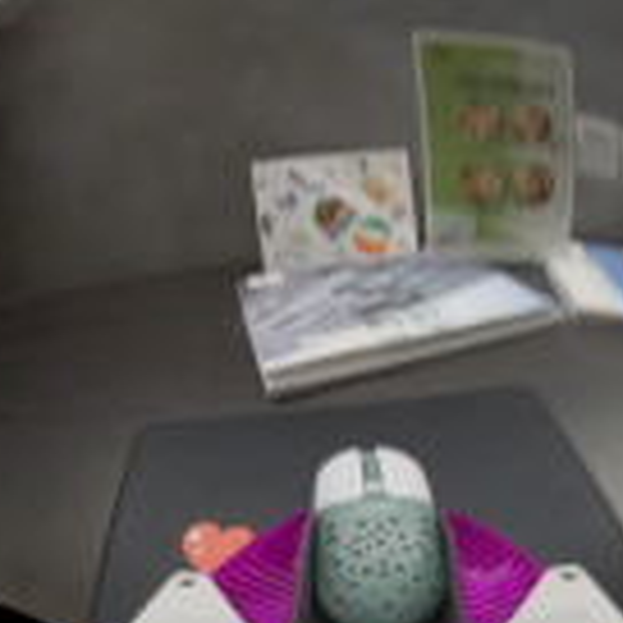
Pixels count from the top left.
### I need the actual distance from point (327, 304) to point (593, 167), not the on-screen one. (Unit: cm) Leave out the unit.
48.7

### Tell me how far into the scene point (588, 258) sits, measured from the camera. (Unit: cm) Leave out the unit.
46.3

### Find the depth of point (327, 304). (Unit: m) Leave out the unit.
0.408

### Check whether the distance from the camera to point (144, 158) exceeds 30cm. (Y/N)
Y.

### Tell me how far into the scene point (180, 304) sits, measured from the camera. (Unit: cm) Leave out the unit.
48.2

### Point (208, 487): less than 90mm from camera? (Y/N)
N.

